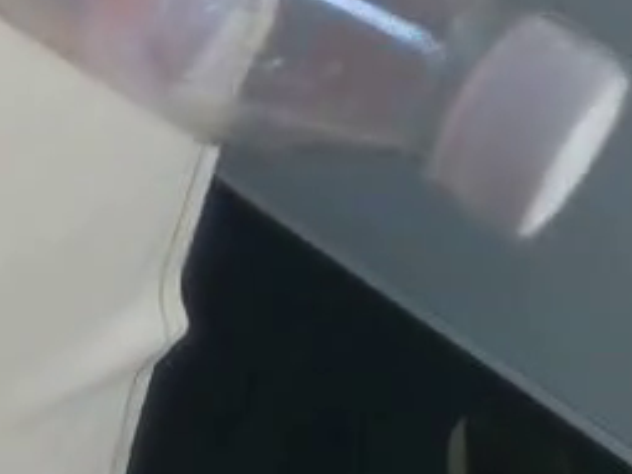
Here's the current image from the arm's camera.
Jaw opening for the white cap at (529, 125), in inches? 1.0
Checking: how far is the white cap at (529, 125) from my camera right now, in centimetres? 22.8
